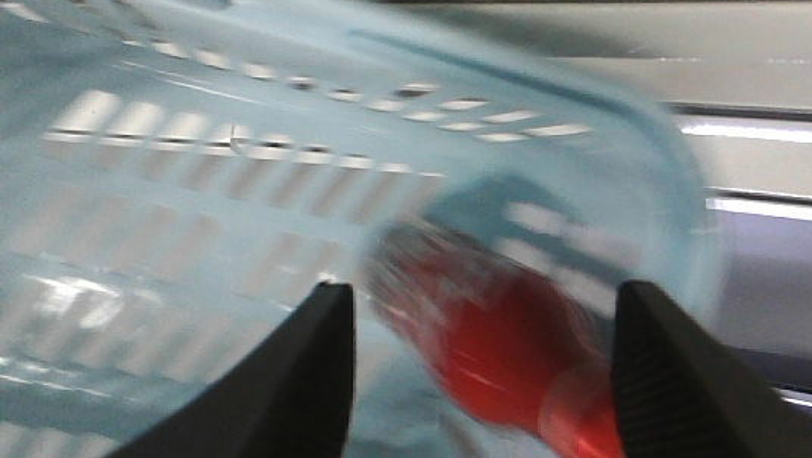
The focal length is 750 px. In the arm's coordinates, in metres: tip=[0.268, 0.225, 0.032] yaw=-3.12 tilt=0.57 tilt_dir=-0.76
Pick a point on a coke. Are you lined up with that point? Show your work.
Coke: pixel (506, 357)
Spot straight below the gripper: (638, 256)
Error right in the image ≈ -0.033 m
Error up in the image ≈ -0.028 m
Image right, in the arm's axes = (cos(yaw), sin(yaw)) = (cos(-3.12), sin(-3.12)) = (-1.000, -0.022)
Image up, in the arm's axes = (-sin(yaw), cos(yaw)) = (0.022, -1.000)
Move = error right × image right + error up × image up = -0.033 × (-1.000, -0.022) + (-0.028) × (0.022, -1.000) = (0.032, 0.029) m
Target = tip + move = (0.268, 0.225) + (0.032, 0.029) = (0.300, 0.254) m
Length of the move = √(0.032² + 0.029²) = 0.043 m
Lined up (within 0.02 m)? 0.043 ≥ 0.02, so no
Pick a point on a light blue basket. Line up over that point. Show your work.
Light blue basket: pixel (182, 159)
Spot straight below the gripper: (638, 256)
Error right in the image ≈ -0.210 m
Error up in the image ≈ 0.027 m
Image right, in the arm's axes = (cos(yaw), sin(yaw)) = (cos(-3.12), sin(-3.12)) = (-1.000, -0.022)
Image up, in the arm's axes = (-sin(yaw), cos(yaw)) = (0.022, -1.000)
Move = error right × image right + error up × image up = -0.210 × (-1.000, -0.022) + 0.027 × (0.022, -1.000) = (0.211, -0.022) m
Target = tip + move = (0.268, 0.225) + (0.211, -0.022) = (0.479, 0.203) m
Length of the move = √(0.211² + (-0.022)²) = 0.212 m
Lined up to begin with (within 0.02 m)? 0.212 ≥ 0.02, so no
